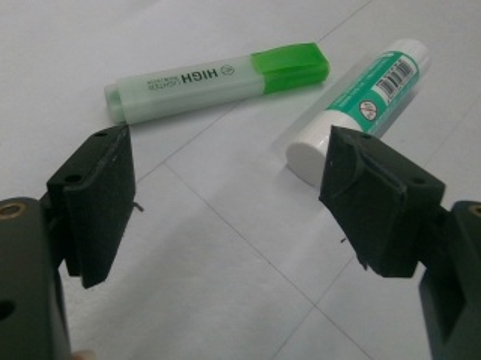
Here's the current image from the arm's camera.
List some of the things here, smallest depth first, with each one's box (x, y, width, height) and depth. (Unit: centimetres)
- white green glue stick: [286, 39, 144, 147], 14.8 cm
- white green glue stick: [105, 44, 224, 80], 16.1 cm

